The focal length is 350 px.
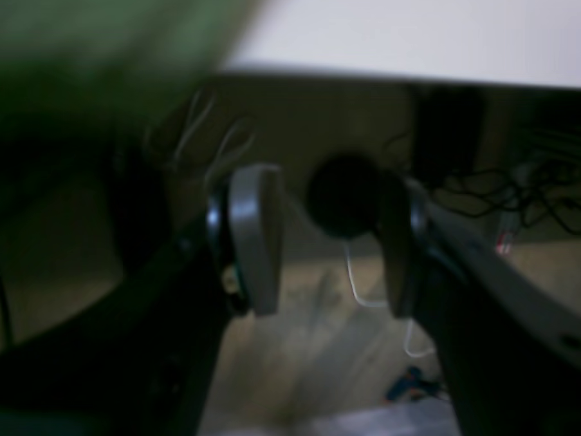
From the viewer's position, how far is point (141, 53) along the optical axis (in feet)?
0.377

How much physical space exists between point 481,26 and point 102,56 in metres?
0.124

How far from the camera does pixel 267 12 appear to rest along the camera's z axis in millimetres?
104

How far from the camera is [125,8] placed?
10.5 centimetres

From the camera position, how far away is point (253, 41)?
10.7 centimetres

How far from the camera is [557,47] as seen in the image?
122mm

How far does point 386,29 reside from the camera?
11.0cm

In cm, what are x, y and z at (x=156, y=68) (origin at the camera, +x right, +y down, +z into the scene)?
(-4.2, -4.8, 11.8)

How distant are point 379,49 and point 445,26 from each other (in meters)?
0.024

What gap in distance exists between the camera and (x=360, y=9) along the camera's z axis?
0.351ft

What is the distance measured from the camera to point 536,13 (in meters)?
0.116

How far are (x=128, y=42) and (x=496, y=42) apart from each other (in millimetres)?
122

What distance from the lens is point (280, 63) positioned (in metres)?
0.111

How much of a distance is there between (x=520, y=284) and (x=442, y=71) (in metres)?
0.087

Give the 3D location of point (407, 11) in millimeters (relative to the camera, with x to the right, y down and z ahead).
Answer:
(37, -66, 109)

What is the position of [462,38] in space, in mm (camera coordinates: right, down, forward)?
(59, -62, 115)
